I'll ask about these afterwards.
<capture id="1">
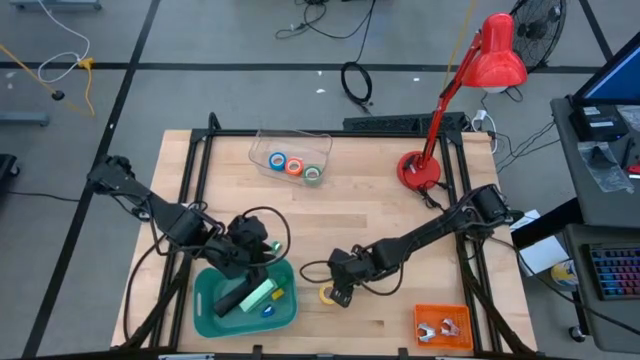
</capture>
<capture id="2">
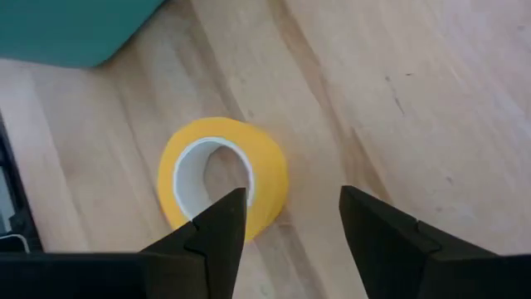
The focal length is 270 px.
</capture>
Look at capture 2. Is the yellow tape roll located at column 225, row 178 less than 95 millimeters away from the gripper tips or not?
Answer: Yes
